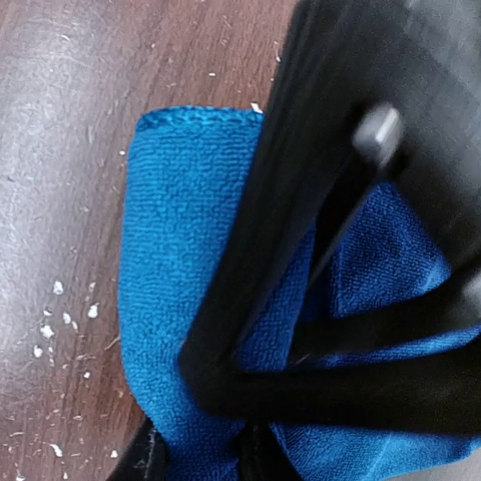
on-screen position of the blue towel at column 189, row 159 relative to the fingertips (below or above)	Above.
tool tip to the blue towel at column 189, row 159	7.5 cm.
